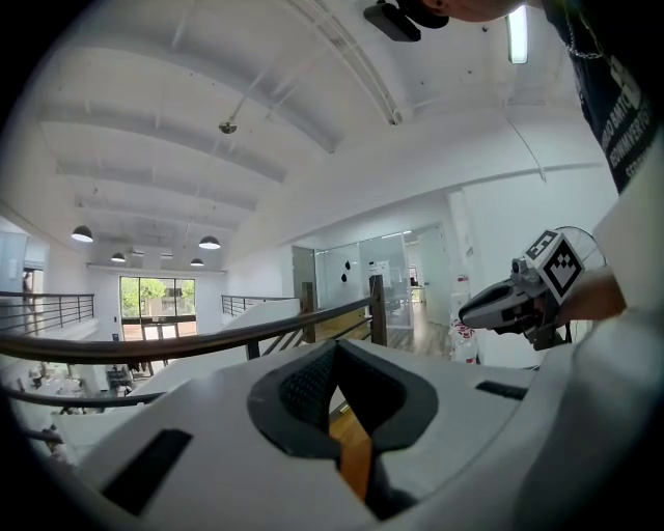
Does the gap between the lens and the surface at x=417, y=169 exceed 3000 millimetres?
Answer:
nope
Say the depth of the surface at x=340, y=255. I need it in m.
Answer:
The depth is 4.98 metres.
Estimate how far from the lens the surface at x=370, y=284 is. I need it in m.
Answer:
The surface at x=370, y=284 sits about 2.14 metres away.
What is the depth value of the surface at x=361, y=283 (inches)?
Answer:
The camera is 177 inches from the surface at x=361, y=283.
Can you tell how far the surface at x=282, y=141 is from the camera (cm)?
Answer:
Its depth is about 248 centimetres.
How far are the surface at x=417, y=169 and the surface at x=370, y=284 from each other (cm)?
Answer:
It comes to 169 centimetres.
